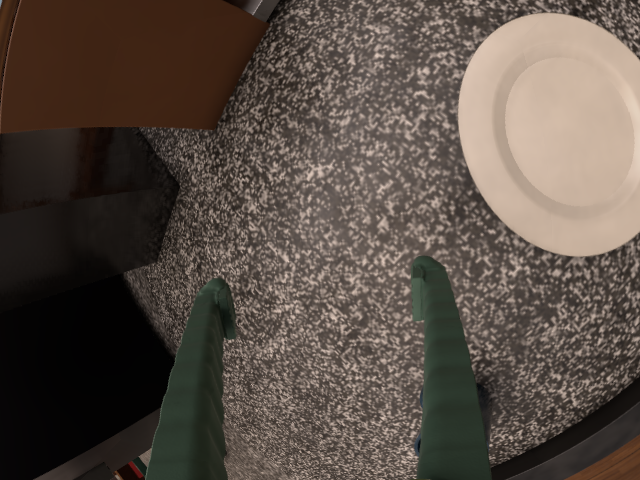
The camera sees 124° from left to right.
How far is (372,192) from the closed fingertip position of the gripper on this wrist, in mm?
160

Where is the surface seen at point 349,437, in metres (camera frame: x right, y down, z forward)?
(0.053, 0.354, 0.446)

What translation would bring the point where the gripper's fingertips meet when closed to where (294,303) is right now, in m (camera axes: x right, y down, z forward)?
(-0.040, 0.055, 0.207)

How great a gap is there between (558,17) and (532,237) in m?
0.243

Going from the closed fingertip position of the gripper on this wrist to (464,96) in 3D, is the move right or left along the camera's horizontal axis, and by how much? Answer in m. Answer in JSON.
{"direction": "right", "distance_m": 0.146}

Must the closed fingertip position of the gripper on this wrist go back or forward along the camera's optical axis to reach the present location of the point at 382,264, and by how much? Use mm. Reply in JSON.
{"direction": "forward", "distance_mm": 123}

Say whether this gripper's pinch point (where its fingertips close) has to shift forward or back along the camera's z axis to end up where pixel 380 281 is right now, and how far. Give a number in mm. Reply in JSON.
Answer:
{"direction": "forward", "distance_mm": 129}

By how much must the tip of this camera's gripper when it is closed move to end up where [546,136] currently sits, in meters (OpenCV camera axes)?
(0.228, -0.146, -0.006)

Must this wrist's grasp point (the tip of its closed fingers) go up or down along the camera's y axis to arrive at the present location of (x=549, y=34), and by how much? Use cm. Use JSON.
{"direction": "up", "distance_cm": 25.2}

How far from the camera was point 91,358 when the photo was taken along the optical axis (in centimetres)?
54.8

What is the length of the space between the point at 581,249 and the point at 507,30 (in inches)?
9.37

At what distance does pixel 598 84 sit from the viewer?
0.176 metres

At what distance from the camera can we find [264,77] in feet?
1.254

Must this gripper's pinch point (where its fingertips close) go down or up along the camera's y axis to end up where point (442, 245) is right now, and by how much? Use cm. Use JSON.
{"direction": "up", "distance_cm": 3.5}

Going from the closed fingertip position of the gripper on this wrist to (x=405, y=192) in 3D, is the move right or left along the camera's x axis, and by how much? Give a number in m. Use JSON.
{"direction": "right", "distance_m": 0.096}

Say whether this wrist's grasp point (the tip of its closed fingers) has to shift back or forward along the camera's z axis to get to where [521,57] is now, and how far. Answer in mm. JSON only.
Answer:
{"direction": "back", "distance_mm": 20}

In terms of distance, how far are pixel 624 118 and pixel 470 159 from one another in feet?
0.637

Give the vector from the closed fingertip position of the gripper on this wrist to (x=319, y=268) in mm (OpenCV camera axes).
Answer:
(-2, -2, 171)

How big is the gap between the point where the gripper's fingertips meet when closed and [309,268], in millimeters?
180

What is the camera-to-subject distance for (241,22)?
1.056 feet
